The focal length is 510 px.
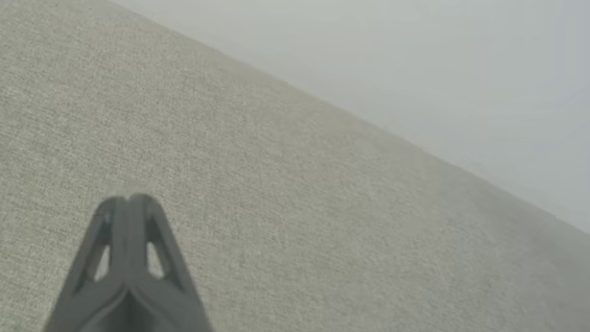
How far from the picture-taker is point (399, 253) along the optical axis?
1.153ft

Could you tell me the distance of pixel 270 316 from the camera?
9.71 inches

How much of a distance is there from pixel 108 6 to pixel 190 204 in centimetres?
23.6

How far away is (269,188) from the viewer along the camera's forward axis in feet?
1.05

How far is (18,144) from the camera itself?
0.22m

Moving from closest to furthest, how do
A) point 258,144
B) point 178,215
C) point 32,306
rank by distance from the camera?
point 32,306, point 178,215, point 258,144

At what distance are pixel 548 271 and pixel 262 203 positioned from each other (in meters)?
0.28

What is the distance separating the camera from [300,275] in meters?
0.28

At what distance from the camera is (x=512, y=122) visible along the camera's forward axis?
755 millimetres

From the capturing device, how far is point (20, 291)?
0.17 metres

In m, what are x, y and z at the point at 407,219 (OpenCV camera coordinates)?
(0.075, 0.038, 0.393)

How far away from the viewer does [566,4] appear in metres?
0.66

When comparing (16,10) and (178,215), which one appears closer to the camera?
(178,215)

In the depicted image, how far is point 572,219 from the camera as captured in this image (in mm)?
882

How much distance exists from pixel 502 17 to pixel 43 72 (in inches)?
21.45

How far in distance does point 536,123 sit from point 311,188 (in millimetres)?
510

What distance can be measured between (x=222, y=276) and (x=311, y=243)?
2.87 inches

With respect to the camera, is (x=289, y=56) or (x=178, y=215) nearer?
(x=178, y=215)

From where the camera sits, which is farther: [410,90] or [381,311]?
[410,90]

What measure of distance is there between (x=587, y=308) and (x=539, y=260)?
46 mm

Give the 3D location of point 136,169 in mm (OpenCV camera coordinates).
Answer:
(-82, 2, 261)

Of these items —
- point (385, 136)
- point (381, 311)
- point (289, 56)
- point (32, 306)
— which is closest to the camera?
point (32, 306)

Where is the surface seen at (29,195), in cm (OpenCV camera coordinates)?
(-11.5, 1.3, 20.7)
